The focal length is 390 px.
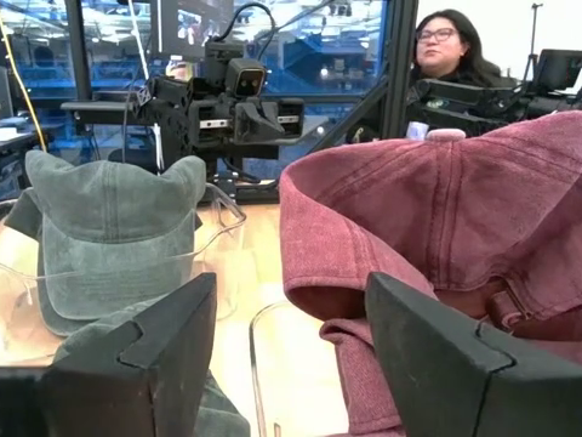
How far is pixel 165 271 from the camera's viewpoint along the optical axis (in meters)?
0.396

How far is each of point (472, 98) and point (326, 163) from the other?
0.765 meters

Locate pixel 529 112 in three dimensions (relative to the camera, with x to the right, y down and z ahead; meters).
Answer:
(0.448, -0.201, 0.778)

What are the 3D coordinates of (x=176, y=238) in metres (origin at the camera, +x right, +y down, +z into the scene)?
(-0.124, 0.021, 0.413)

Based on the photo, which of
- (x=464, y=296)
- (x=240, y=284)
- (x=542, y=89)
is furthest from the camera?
(x=542, y=89)

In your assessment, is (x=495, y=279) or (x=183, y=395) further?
(x=495, y=279)

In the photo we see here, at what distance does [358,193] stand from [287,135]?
38.9 centimetres

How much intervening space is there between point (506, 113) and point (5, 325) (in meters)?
0.903

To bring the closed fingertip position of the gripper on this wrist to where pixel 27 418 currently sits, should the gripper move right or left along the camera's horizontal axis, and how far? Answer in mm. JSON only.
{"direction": "left", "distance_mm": 25}

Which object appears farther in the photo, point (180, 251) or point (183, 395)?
point (180, 251)

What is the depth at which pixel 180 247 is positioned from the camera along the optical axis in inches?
16.08

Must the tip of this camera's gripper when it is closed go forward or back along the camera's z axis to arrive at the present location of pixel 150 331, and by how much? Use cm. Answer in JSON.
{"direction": "back", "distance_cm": 4.3}

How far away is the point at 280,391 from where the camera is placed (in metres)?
0.318

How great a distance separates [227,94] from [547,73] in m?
0.598

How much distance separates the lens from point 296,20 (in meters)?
2.923

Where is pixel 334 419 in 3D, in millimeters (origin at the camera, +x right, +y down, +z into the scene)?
(32, 151, 295)

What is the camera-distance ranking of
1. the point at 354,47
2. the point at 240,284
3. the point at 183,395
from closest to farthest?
the point at 183,395 < the point at 240,284 < the point at 354,47

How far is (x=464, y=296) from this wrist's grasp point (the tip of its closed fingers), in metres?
0.163

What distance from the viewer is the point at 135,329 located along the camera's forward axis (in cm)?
6.7

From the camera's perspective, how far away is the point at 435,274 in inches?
9.11

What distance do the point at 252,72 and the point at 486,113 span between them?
55.1 centimetres

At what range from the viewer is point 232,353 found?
35.9cm

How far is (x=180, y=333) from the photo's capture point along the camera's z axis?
0.067 meters

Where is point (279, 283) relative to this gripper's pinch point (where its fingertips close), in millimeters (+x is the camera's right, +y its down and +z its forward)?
(-17, 61, 381)

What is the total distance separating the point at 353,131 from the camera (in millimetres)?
789

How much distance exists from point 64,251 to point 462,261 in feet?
1.166

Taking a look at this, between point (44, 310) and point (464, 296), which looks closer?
point (464, 296)
